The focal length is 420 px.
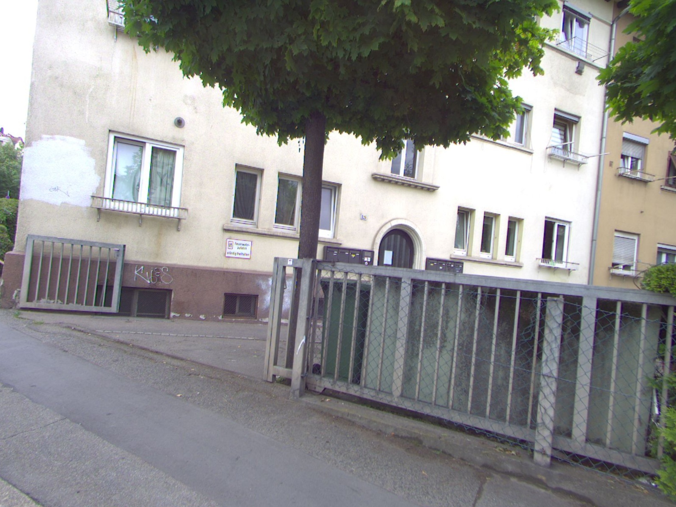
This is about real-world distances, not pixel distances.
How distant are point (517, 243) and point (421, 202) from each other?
340 cm

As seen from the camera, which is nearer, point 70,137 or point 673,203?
point 70,137

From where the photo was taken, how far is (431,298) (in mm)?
3439

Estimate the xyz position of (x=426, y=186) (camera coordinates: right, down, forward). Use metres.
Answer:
(2.04, -1.49, 9.71)

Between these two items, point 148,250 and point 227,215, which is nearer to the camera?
point 148,250

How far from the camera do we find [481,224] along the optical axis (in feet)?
34.8

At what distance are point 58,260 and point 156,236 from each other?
150 cm

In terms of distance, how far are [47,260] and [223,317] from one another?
2.93m

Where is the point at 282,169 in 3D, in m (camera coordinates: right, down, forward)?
(-1.11, -1.61, 8.34)

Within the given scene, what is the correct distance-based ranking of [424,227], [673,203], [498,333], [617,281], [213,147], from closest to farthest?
1. [498,333]
2. [213,147]
3. [424,227]
4. [617,281]
5. [673,203]

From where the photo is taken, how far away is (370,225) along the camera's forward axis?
363 inches

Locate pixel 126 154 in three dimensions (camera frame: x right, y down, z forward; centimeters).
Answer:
(-373, -169, 738)

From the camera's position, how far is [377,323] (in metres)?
3.68

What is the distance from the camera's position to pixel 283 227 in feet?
28.1

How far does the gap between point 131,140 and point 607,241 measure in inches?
514

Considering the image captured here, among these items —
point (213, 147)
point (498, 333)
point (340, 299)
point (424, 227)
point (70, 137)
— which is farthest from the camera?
point (424, 227)

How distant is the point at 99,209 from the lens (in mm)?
6838

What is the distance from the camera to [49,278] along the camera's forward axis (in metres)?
6.52

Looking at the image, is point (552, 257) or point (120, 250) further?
point (552, 257)

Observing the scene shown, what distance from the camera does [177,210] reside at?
24.7 feet

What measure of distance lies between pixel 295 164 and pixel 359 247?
2.18 metres

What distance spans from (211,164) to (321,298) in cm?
485

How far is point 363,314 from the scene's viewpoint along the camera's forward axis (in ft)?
12.8
